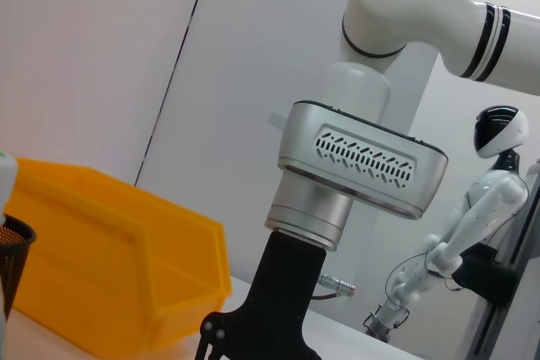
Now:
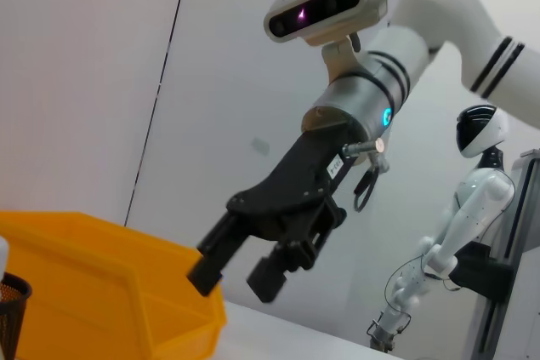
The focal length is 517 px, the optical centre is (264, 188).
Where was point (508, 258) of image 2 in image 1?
[513, 263]
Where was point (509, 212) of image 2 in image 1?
[520, 217]
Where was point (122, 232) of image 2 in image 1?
[133, 192]
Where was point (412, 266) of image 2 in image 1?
[415, 262]
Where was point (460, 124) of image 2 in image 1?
[479, 123]
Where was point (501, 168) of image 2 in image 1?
[516, 172]
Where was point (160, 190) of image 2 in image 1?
[172, 157]
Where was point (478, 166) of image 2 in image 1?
[493, 167]
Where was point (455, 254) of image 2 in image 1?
[460, 253]
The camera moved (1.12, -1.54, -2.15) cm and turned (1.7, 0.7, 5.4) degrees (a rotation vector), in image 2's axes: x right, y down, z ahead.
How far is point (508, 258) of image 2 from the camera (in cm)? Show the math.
Same point in image 1: (513, 263)
Lens distortion: small
With the camera's turn undone = (513, 263) rotated by (-1.7, -0.7, -5.4) degrees = (513, 255)
Parallax in x = 513 - 508 = 5 px, too small to triangulate
Depth: about 190.6 cm
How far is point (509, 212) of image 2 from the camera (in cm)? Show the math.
Same point in image 1: (520, 217)
Lens distortion: small
With the camera's turn undone = (520, 217) rotated by (-1.7, -0.7, -5.4) degrees = (515, 208)
Parallax in x = 515 - 509 = 6 px, too small to triangulate
Depth: about 192.9 cm
